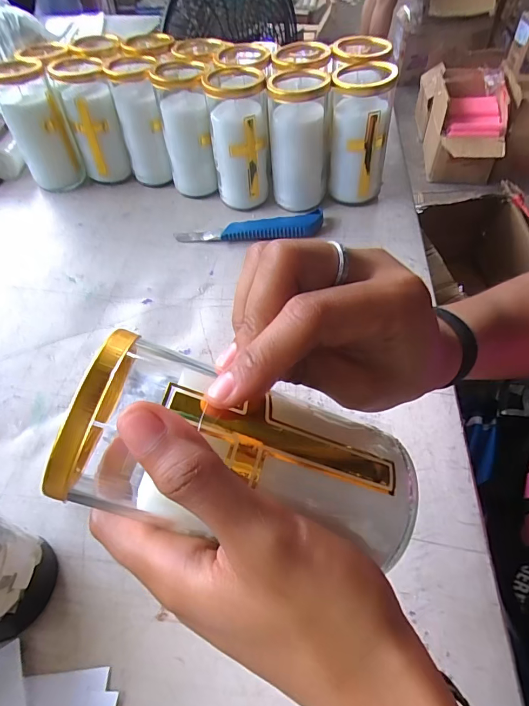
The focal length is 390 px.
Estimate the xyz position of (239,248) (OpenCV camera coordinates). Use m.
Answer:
(-0.030, -0.121, 0.455)

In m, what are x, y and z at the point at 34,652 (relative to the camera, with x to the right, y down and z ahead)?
(-0.138, 0.180, 0.235)

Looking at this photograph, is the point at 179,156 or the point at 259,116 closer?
the point at 259,116

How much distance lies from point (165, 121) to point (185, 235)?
13.0 cm

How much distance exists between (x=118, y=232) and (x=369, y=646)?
1.599 feet

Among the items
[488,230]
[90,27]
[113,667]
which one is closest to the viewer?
[113,667]

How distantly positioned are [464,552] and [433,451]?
70 mm

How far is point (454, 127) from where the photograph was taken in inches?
67.47

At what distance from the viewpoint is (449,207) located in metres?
0.697

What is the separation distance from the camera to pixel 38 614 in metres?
0.246

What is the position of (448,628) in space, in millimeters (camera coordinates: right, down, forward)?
(109, 163, 231)

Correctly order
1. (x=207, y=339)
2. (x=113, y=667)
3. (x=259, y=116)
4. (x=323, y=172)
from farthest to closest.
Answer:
(x=323, y=172) > (x=259, y=116) > (x=207, y=339) > (x=113, y=667)

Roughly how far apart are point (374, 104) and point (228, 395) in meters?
0.421

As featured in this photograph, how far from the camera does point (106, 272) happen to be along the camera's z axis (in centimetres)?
44.7

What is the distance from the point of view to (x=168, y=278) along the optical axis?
0.442m

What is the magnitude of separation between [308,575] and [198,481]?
0.143 ft

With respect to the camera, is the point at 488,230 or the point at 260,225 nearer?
the point at 260,225

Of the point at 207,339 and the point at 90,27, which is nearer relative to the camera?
the point at 207,339

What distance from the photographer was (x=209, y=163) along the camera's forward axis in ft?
1.638

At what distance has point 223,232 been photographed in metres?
0.471

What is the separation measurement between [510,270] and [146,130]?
0.746m

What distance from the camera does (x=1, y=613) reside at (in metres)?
0.213

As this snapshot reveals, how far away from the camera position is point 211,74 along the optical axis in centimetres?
45.0
